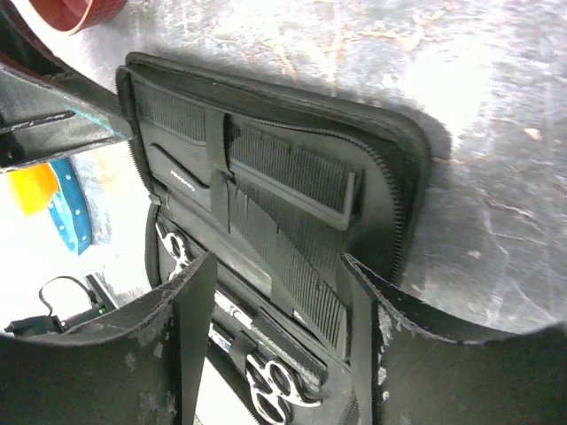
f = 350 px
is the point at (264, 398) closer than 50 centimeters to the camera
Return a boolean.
True
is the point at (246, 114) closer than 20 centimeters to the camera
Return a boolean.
True
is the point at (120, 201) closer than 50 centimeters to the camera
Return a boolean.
True
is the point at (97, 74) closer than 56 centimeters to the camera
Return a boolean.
True
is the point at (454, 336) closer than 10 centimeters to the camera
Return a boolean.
True
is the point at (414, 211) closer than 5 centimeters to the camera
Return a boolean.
False
